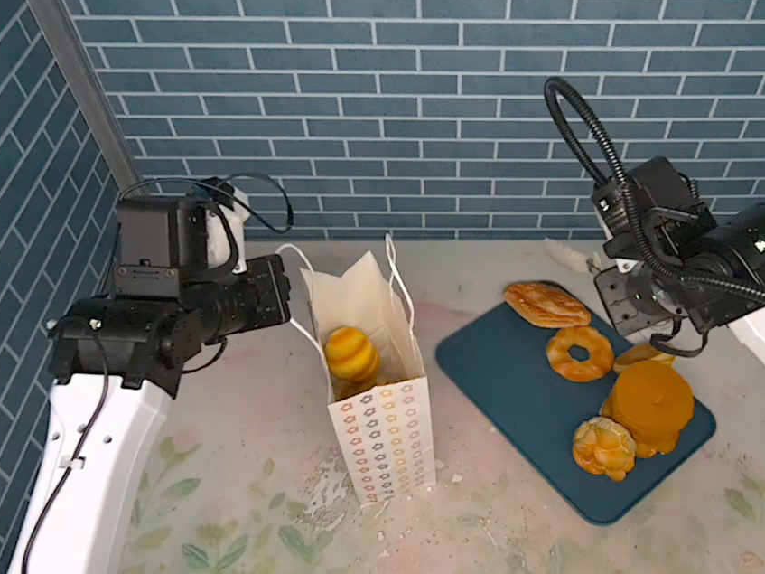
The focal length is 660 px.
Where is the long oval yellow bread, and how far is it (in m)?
(352, 361), 0.897 m
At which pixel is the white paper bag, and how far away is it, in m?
(377, 390), 0.729 m
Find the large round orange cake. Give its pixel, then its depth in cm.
(654, 400), 92.3 cm
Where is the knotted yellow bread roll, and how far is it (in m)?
(603, 446), 0.893 m
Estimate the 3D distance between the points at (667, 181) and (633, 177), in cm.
3.1
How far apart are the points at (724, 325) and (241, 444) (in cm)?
73.8
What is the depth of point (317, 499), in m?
0.925
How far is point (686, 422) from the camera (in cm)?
91.5
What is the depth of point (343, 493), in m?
0.933
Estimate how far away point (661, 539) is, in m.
0.892
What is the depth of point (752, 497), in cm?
93.4
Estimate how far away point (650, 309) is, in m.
0.582
